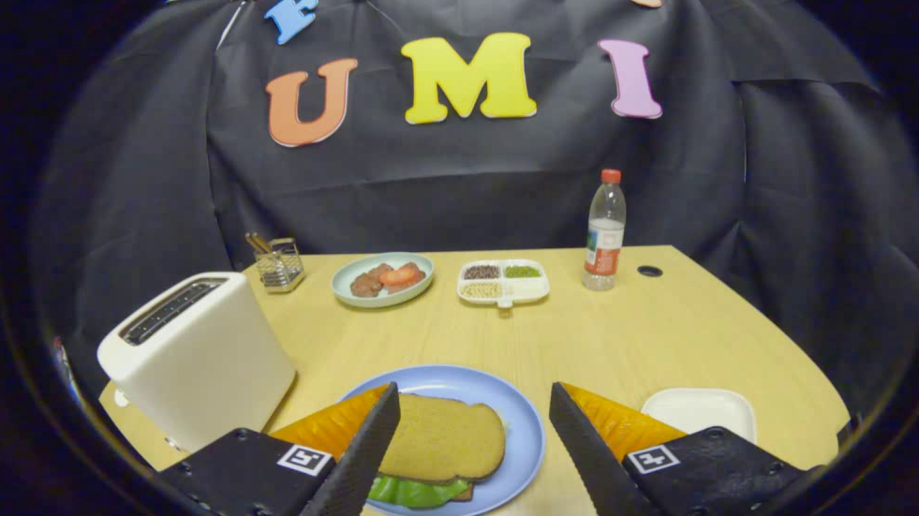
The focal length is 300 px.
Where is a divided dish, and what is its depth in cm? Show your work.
Position in the image: (504, 282)
Edge pixels: (457, 286), (549, 282)
Size in the image = √((549 − 457)² + (286 − 282)²) = 92 px
Physical size ≈ 16.1 cm
Depth = focal length × physical size ÷ size in the image = 300 × 16.1 ÷ 92 = 52.5 cm
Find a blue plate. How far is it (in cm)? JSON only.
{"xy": [525, 452], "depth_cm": 19.8}
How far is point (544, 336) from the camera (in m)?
0.396
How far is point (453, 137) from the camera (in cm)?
73.7
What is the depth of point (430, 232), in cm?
82.5
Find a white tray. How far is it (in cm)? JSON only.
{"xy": [700, 410], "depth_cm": 21.1}
